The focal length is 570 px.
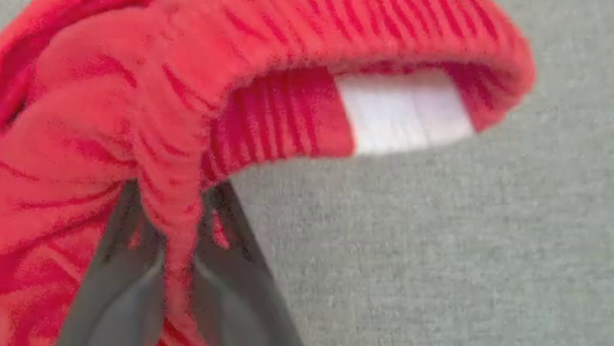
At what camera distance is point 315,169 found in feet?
0.673

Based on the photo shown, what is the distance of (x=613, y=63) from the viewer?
217mm

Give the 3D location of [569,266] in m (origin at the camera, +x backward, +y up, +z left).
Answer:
(-0.198, -0.028, -0.077)

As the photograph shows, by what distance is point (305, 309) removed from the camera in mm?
193

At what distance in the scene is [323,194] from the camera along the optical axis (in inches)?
7.97

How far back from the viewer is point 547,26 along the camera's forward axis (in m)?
0.220

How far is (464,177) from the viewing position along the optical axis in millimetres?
204

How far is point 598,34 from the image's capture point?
0.721 feet

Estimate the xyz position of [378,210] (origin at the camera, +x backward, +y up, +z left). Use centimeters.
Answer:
(-20.1, -1.2, -2.2)

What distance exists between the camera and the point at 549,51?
0.713ft

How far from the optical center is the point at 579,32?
0.220 m
